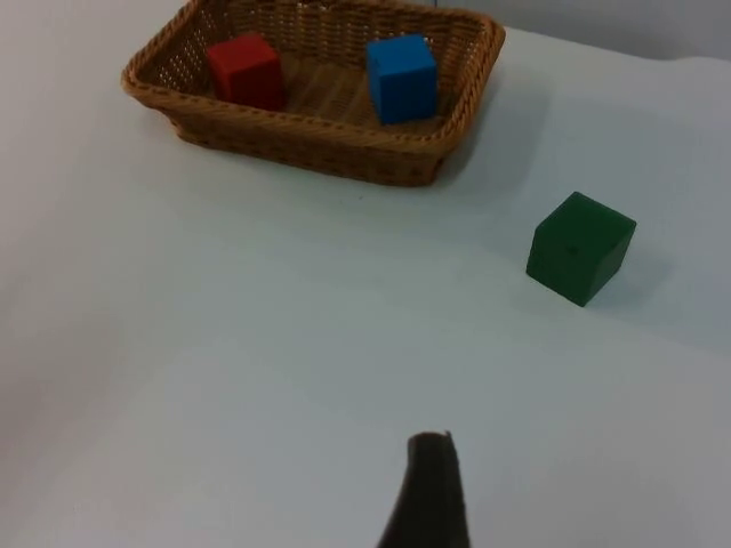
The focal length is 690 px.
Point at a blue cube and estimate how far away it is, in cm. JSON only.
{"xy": [402, 65], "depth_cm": 56.9}
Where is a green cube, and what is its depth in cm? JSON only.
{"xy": [583, 240], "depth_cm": 46.0}
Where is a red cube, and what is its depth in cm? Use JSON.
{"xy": [244, 65], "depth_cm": 58.1}
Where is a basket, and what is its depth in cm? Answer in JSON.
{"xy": [328, 131], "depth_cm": 52.3}
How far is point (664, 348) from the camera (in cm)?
46.1
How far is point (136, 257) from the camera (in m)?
0.53
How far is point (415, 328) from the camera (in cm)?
47.7
